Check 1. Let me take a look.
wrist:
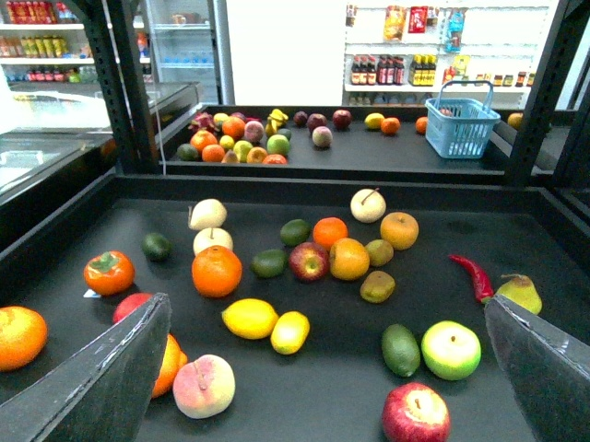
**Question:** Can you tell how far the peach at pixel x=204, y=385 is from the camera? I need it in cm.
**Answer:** 49.3 cm.

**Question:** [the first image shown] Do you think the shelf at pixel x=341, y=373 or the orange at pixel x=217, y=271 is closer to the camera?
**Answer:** The shelf.

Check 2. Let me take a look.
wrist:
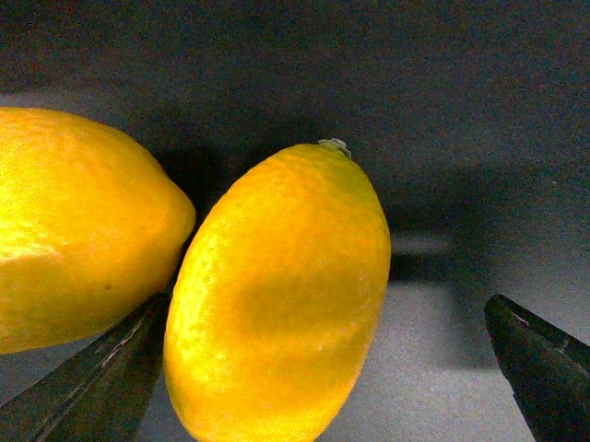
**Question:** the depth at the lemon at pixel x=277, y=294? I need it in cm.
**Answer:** 7.4 cm.

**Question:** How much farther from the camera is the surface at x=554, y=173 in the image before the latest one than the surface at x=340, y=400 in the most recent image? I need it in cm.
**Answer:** 110.7 cm.

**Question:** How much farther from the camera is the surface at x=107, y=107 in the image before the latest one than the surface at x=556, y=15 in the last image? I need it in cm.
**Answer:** 85.7 cm.

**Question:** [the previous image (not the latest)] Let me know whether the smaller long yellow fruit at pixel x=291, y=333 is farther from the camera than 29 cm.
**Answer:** Yes.

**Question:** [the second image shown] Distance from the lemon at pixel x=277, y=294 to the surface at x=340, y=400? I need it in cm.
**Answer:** 3.1 cm.

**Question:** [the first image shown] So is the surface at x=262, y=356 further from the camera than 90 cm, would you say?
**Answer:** No.

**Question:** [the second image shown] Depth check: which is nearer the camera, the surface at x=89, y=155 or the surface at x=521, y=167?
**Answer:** The surface at x=89, y=155.

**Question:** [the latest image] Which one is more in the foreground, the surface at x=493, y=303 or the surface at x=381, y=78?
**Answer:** The surface at x=493, y=303.

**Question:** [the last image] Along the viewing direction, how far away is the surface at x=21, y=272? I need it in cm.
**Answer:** 7.3 cm.

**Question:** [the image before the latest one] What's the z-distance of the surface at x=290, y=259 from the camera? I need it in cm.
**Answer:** 76.2 cm.

